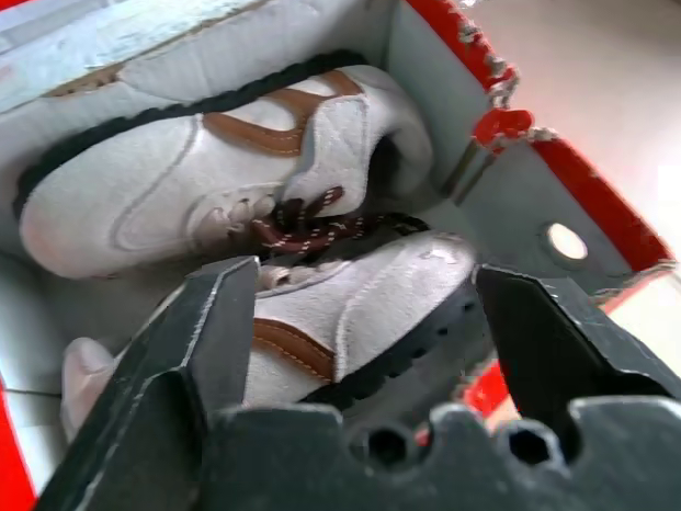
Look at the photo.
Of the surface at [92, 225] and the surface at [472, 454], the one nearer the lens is the surface at [472, 454].
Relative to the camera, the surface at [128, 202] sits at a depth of 13.8 cm.
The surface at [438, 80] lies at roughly 17.8 cm from the camera.
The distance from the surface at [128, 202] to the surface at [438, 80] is 12.8 cm.
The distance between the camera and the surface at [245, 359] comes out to 9.0 cm.
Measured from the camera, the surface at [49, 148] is 14.1 cm away.
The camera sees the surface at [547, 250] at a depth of 16.9 cm.
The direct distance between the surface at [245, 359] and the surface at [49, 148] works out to 10.8 cm.
